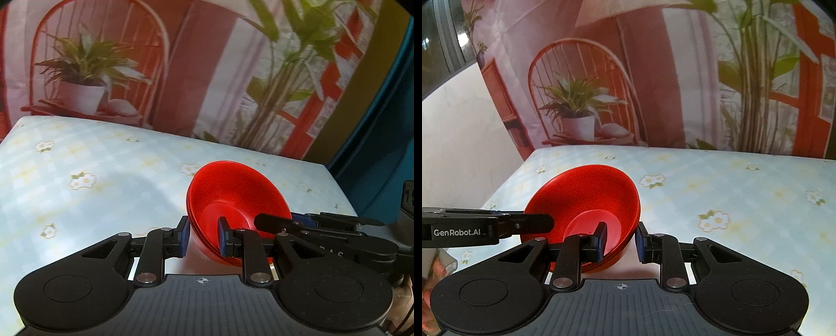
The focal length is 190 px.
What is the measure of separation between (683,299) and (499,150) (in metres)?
1.17

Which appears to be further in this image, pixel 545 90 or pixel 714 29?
pixel 545 90

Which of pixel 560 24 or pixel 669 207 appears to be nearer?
pixel 669 207

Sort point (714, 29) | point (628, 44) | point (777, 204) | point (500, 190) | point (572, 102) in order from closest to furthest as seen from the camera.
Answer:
1. point (777, 204)
2. point (714, 29)
3. point (628, 44)
4. point (500, 190)
5. point (572, 102)

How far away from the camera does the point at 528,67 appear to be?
20.90 inches

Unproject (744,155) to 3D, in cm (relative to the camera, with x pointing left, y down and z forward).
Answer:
(-26.4, -5.3, 34.7)

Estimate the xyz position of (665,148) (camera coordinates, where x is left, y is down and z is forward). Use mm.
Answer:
(-107, -74, 436)

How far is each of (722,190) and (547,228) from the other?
0.27 metres

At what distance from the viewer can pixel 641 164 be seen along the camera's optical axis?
1.332 ft

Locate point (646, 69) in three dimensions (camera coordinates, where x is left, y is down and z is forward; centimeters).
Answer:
(-6.4, -25.9, 39.3)

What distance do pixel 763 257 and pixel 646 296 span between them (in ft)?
0.74

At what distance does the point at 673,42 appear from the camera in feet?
1.05

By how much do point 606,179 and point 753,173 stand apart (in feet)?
0.91

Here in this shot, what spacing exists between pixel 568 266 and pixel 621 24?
0.47 m

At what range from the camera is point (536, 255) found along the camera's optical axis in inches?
2.82

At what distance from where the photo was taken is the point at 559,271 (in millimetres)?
63

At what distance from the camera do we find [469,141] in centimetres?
83.0

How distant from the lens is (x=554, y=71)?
0.51 metres

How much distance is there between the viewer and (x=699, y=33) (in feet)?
0.92

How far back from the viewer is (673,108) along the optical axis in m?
0.43

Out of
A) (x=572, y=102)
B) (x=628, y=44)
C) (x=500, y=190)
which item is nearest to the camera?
(x=628, y=44)

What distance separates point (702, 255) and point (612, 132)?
532mm

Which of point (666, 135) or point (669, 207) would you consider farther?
point (666, 135)
